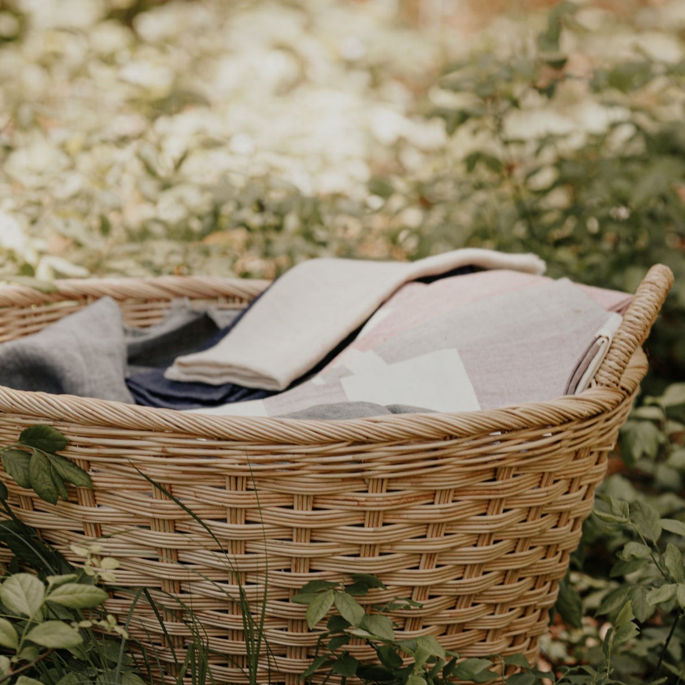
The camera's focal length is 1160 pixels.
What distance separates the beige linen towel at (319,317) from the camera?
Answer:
103.7 centimeters
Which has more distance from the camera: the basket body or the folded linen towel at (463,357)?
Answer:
The folded linen towel
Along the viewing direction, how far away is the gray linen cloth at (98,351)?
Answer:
102.4 centimeters
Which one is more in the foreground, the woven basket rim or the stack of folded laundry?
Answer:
The woven basket rim
